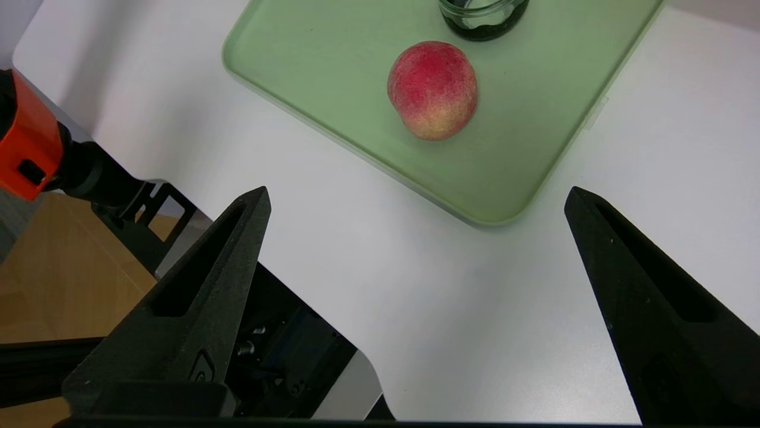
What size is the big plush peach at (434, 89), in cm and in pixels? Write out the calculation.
Actual size ≈ 7.3 cm
Opposite edges: (409, 48), (459, 130)
Size in pixels = sqrt((459 - 409)^2 + (130 - 48)^2) = 96 px
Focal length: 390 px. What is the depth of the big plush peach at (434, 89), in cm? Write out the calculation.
Distance = focal length * actual size / size in pixels = 390 * 7.3 / 96 = 29.7 cm
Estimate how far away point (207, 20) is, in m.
0.474
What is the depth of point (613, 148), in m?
0.295
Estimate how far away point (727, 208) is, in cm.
26.4
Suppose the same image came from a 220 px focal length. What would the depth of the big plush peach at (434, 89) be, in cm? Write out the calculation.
Distance = focal length * actual size / size in pixels = 220 * 7.3 / 96 = 16.7 cm
